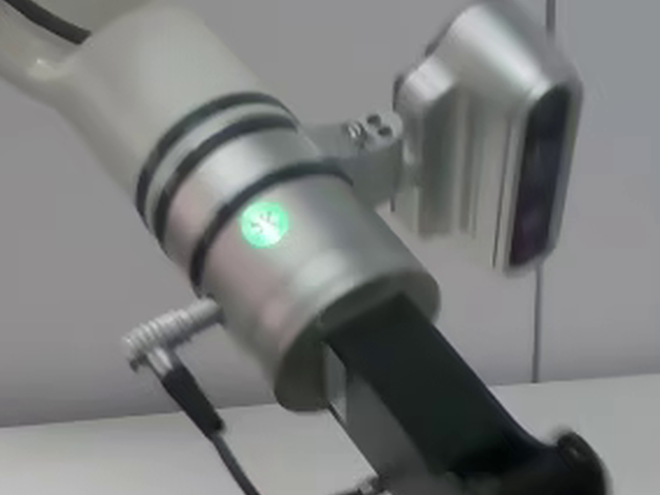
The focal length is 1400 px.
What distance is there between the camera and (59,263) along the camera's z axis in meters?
0.813

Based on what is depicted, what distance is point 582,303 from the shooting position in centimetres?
86.6

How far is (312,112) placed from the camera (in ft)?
2.679

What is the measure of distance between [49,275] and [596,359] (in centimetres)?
33.7

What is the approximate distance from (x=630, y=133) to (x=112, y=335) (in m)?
0.328

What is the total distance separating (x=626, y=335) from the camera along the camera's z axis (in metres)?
0.876

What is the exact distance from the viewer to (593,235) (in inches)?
33.77

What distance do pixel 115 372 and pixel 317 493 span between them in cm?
19.5

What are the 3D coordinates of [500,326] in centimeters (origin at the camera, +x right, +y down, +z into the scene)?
(10.4, 4.8, 86.1)

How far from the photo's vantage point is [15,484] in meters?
0.716

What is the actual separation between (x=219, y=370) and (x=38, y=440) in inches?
4.74

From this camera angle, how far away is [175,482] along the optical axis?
27.99 inches

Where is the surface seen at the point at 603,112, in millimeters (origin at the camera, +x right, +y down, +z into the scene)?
(160, -78, 841)

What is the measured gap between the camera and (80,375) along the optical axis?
829mm

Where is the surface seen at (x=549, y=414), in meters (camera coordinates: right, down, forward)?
(0.124, 0.094, 0.793)

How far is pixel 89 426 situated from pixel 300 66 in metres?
0.238

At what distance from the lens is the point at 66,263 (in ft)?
2.670
